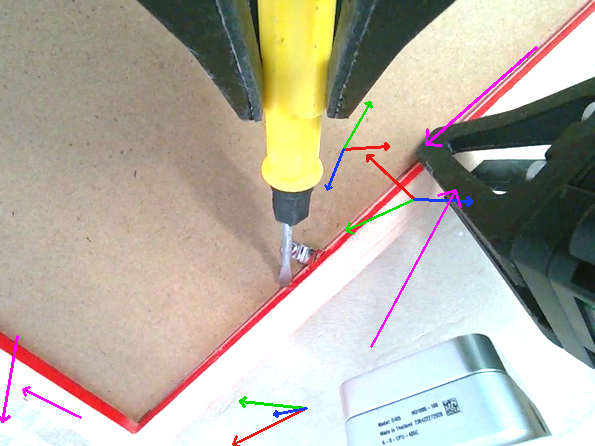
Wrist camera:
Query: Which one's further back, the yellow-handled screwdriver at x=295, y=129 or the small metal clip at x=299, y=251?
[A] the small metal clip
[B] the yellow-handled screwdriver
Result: A
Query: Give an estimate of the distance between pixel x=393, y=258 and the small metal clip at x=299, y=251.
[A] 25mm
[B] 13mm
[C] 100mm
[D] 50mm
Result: D
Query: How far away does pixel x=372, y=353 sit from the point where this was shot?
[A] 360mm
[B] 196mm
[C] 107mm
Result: B
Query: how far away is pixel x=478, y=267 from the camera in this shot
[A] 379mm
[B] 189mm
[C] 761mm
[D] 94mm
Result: B
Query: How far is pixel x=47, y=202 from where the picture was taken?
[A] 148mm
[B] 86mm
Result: A
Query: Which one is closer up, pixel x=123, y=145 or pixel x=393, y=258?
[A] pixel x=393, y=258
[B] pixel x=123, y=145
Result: B
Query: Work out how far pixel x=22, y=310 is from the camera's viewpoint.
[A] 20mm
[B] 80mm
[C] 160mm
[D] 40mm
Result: C
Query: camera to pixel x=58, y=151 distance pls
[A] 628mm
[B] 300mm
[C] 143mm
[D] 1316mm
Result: C
